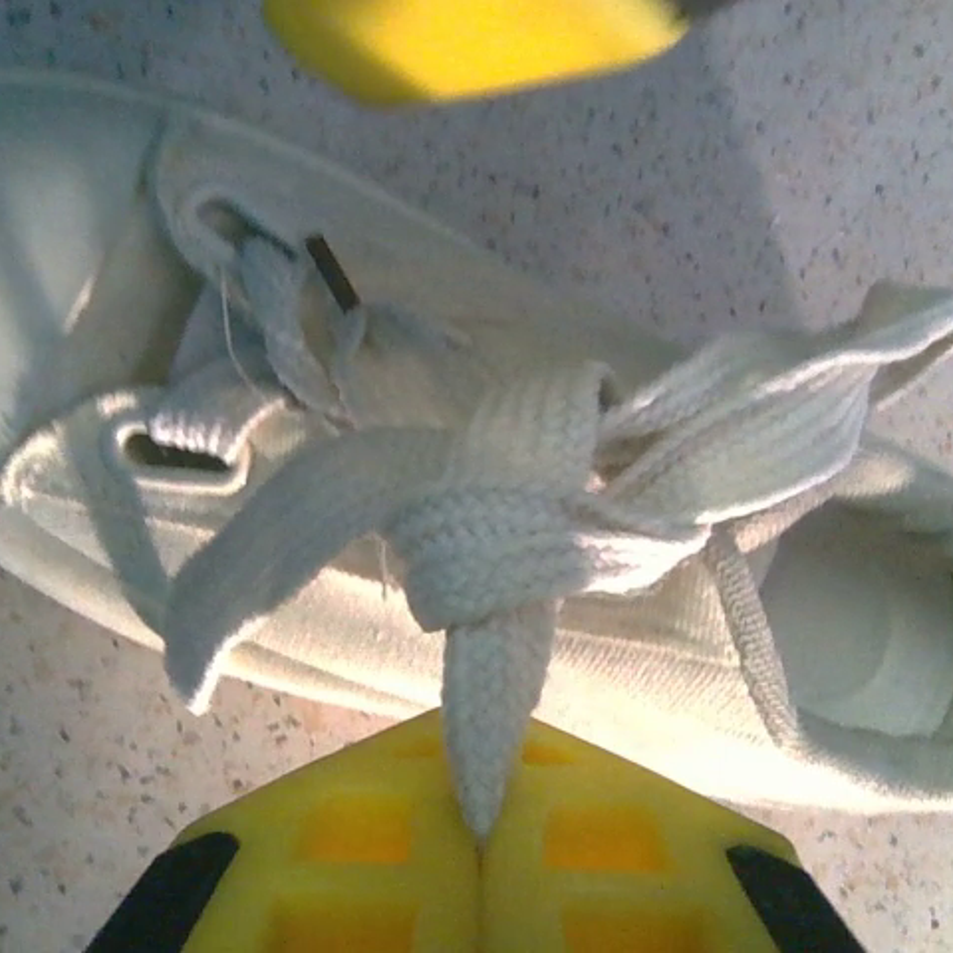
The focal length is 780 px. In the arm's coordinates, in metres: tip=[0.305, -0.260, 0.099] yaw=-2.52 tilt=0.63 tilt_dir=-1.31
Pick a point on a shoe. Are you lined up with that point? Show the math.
Shoe: at (239, 406)
Spot straight below the gripper: (424, 702)
Offset right in the image ≈ -0.031 m
Offset up in the image ≈ 0.047 m
Image right, in the arm's axes = (cos(yaw), sin(yaw)) = (cos(-2.52), sin(-2.52)) = (-0.813, -0.582)
Image up, in the arm's axes = (-sin(yaw), cos(yaw)) = (0.582, -0.813)
Move = offset right × image right + offset up × image up = -0.031 × (-0.813, -0.582) + 0.047 × (0.582, -0.813) = (0.053, -0.020) m
Goal = tip + move = (0.305, -0.260) + (0.053, -0.020) = (0.358, -0.280) m
Distance to move = √(0.053² + (-0.020)²) = 0.057 m
Lined up (within 0.02 m)? 0.057 ≥ 0.02, so no
